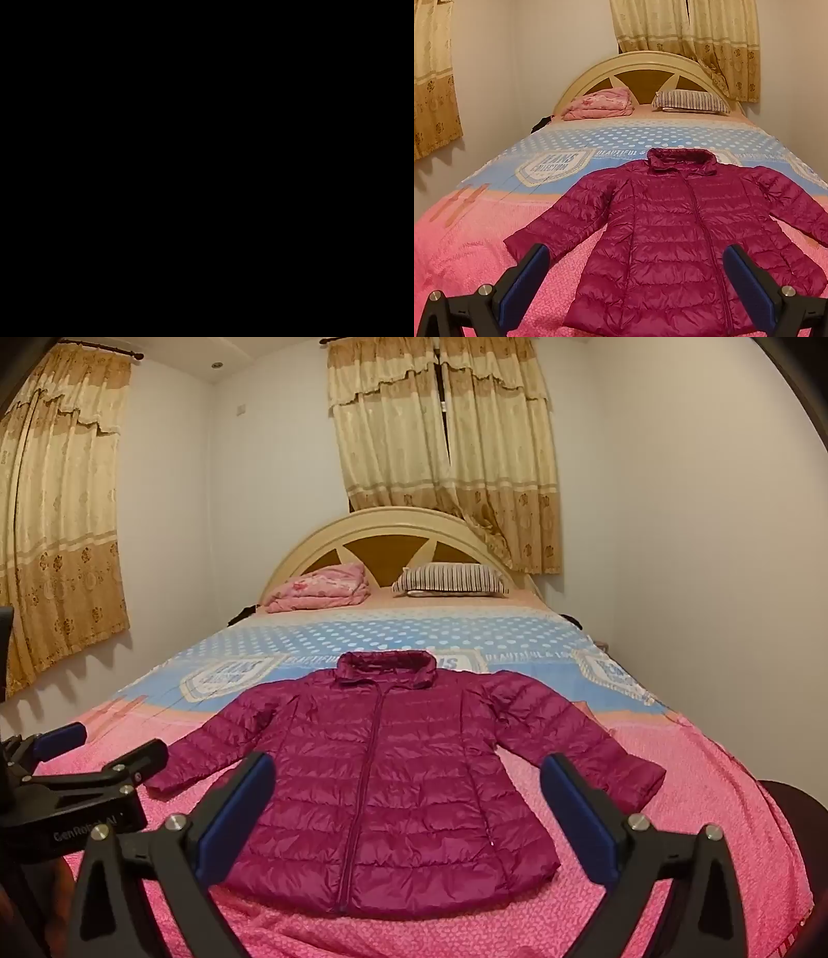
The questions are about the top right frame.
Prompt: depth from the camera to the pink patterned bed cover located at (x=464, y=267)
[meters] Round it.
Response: ~0.33 meters

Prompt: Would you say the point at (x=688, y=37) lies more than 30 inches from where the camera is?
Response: yes

